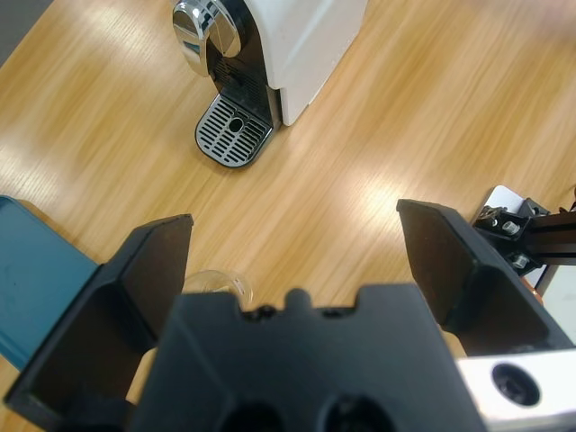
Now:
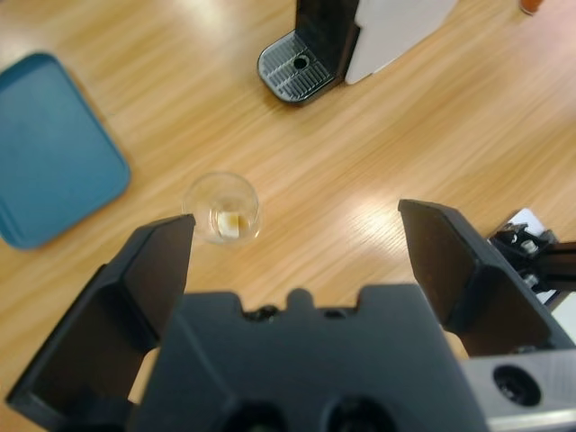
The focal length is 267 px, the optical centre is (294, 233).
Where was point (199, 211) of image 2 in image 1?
hidden
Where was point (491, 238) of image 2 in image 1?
[473, 226]
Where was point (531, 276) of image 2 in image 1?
[521, 257]
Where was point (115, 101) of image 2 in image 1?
[80, 219]
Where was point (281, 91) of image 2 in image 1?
[227, 159]
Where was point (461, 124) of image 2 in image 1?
[410, 123]
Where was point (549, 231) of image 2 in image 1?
[528, 200]
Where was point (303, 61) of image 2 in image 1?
[238, 123]
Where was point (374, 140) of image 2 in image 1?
[332, 170]
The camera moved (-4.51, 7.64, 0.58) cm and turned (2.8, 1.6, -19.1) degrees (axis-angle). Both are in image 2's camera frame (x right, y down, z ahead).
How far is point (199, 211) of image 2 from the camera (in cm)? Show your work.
Same point in image 1: hidden, so can't triangulate
Estimated depth ≈ 33.4 cm
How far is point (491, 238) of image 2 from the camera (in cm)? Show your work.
Same point in image 1: (473, 226)
Lens distortion: small
Without the rotation = (473, 226) rotated by (-2.8, -1.6, 19.1) degrees = (454, 296)
Shift in y = 296 - 238 = 58 px
Pixels from centre = 296 - 233 = 63 px
Depth = (focal length × move down - pixels from centre × move ahead) / shift = (267 × 7.64 - 63 × 0.58) / 58 = (2039.88 - 36.54) / 58 = 2003.34 / 58 = 34.5 cm
